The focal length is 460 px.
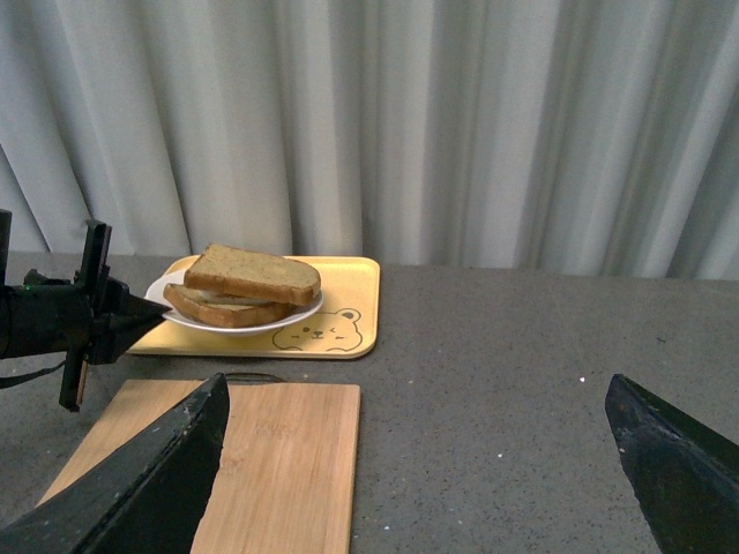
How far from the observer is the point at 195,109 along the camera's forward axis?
0.61m

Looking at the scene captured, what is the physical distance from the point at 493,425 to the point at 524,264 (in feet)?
1.17

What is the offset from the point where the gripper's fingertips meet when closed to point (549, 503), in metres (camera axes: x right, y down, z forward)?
(0.134, 0.153, 0.261)

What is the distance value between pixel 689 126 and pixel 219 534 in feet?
2.28

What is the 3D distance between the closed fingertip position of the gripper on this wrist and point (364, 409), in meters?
0.37

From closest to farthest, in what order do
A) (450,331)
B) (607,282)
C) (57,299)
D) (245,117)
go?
(57,299)
(450,331)
(245,117)
(607,282)

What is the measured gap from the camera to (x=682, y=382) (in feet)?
1.58

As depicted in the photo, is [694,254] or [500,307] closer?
[500,307]

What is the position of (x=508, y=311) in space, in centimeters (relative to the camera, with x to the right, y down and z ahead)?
(18.1, 3.7, 60.0)

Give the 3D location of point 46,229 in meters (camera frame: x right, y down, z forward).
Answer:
(-0.512, -0.085, 0.721)

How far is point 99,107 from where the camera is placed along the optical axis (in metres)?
0.60

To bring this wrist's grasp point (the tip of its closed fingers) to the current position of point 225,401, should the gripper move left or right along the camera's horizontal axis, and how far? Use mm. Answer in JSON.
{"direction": "left", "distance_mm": 39}

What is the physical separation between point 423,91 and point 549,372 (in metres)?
0.38

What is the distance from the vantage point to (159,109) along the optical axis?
2.076 ft

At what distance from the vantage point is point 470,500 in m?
0.36

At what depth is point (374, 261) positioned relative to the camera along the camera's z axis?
69.0 centimetres

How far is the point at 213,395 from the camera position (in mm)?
90

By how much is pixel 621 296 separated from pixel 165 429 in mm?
672

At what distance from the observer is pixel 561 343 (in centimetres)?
54.0

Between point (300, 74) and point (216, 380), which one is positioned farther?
point (300, 74)

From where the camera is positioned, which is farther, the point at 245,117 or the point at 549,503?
the point at 245,117

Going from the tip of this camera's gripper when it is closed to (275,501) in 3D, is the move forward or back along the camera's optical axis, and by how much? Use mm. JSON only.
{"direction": "forward", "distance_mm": 250}

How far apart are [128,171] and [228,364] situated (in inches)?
13.31

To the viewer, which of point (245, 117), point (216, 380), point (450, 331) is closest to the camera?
point (216, 380)

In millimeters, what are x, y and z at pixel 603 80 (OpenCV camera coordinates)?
(299, -260, 584)

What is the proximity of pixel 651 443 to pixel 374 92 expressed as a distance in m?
0.61

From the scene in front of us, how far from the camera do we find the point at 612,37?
0.56 m
